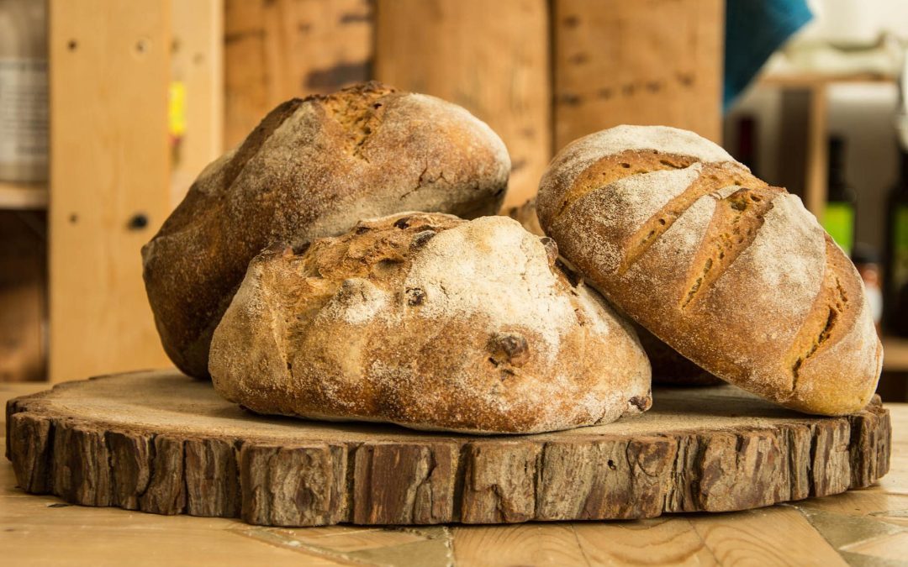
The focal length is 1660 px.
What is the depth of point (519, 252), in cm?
88.6
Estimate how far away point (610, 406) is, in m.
0.881
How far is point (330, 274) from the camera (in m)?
0.898
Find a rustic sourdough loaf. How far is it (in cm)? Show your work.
Pixel: (428, 332)
Edge pixels: (220, 321), (642, 350)
Size in the image = √((642 − 220)² + (350 − 321)²) = 423 px
Real size ≈ 22.0 cm
Distance from the camera = focal length × real size ÷ size in the image = 1660 × 22.0 ÷ 423 = 86.3 cm
